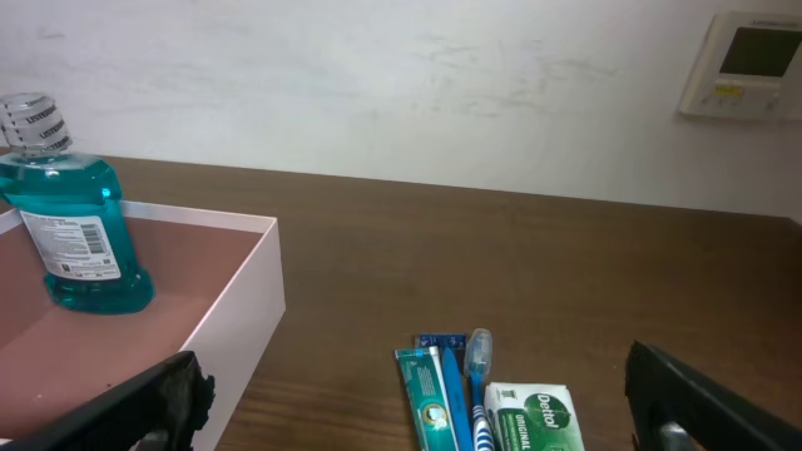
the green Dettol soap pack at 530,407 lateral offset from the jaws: right 3.2 inches
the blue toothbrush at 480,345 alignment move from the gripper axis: right 2.4 inches and down 5.5 inches
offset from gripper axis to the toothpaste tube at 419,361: right 0.6 inches and down 5.9 inches
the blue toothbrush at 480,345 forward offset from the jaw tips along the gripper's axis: 6.7 inches
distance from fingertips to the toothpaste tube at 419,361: 8.7 inches
